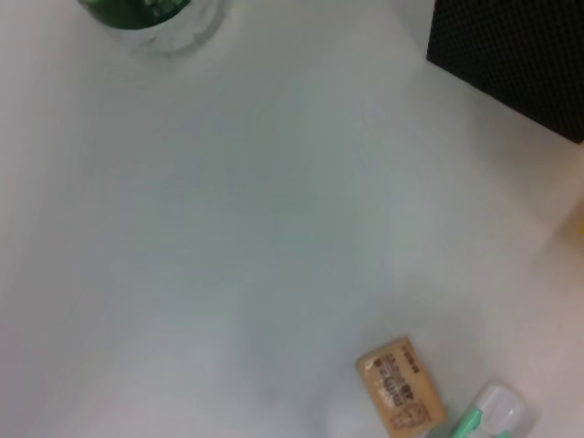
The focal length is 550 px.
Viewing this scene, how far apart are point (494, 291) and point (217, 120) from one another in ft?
0.434

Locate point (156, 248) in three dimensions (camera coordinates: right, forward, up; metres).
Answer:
(-0.060, 0.233, -0.012)

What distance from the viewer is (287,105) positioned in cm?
23.5

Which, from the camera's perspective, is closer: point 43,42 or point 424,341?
point 424,341

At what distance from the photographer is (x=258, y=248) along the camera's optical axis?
8.90 inches

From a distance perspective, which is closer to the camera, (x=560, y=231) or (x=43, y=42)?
(x=560, y=231)

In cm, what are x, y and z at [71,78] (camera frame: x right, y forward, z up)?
(-10.3, 25.2, 6.4)

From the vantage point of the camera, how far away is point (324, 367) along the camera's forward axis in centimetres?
21.4

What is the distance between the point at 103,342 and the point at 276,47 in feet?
0.473

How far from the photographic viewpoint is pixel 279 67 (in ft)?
0.783

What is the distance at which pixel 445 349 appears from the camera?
20.9 centimetres

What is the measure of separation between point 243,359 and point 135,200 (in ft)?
0.269

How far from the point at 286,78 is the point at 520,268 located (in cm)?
12.2

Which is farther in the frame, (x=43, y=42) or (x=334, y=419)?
(x=43, y=42)

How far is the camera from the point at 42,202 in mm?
244

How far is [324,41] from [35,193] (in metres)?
0.143

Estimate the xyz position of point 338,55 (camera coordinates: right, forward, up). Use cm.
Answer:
(1.7, 23.6, 7.0)

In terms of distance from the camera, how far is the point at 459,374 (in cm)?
20.7

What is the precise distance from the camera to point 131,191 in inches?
9.40

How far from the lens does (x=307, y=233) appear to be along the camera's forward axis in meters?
0.224

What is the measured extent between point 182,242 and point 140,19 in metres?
0.088
